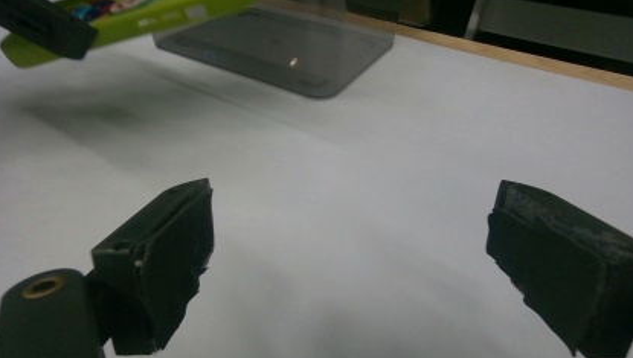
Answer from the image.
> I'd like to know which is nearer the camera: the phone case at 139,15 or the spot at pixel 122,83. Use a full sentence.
In the comparison between the phone case at 139,15 and the spot at pixel 122,83, the closer to the camera is the phone case at 139,15.
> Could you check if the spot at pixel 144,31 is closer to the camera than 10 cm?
No.
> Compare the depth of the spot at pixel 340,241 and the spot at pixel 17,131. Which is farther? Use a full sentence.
Of the spot at pixel 340,241 and the spot at pixel 17,131, the camera is farther from the spot at pixel 17,131.
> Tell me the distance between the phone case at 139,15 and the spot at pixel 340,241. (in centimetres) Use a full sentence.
The vector from the phone case at 139,15 to the spot at pixel 340,241 has a length of 17.8 cm.
